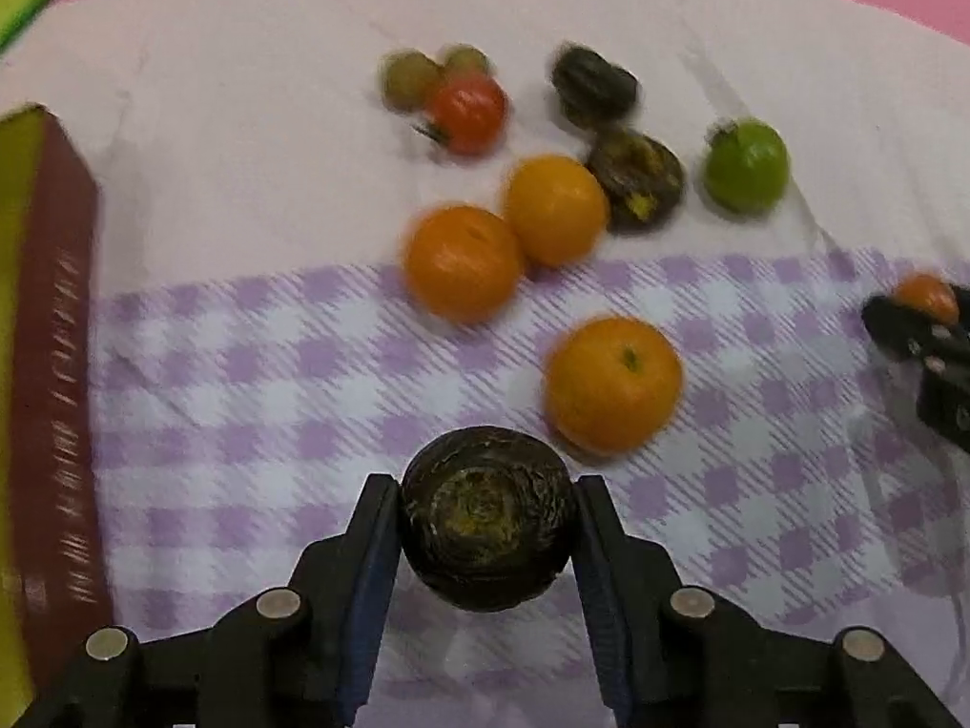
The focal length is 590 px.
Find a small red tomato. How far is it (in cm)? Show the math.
Position in the image: (466, 109)
Endpoints: (426, 103), (504, 123)
Span in pixels = sqrt((504 - 426)^2 + (123 - 103)^2) = 81 px
True span ≈ 3.0 cm
Distance = focal length * true span / span in pixels = 590 * 3.0 / 81 = 21.9 cm
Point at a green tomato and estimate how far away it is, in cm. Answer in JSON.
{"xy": [747, 169], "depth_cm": 20.1}
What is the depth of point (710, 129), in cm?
24.0
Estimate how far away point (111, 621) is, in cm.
13.8
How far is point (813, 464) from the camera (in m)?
0.178
